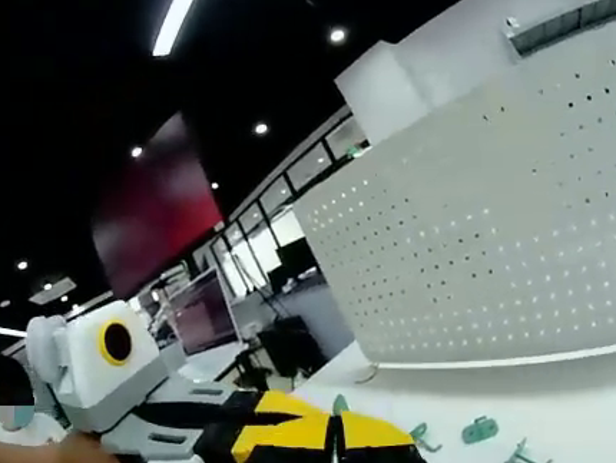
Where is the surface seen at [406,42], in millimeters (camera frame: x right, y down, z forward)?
(915, -1952, 2515)

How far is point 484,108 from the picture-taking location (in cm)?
28.4

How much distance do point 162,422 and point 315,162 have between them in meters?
4.525

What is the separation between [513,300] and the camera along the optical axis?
0.320m

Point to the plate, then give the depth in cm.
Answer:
(546, 220), 26.6 cm

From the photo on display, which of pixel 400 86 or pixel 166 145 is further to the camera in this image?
pixel 400 86

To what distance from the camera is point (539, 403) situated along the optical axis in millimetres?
233

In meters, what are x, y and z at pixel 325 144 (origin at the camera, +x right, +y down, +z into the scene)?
(0.238, -1.263, 4.235)

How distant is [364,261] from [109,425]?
1.442 ft

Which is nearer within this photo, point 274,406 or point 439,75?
point 274,406

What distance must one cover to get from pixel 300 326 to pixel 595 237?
103.15 inches

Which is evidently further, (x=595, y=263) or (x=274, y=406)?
(x=595, y=263)

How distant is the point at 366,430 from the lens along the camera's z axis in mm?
80

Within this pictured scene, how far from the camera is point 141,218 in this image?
816 mm

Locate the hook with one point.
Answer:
[338, 406]

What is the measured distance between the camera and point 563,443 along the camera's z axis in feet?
0.519

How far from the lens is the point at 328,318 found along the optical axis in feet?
7.891

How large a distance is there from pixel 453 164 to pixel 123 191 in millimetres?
920

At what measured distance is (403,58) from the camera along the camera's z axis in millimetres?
2553
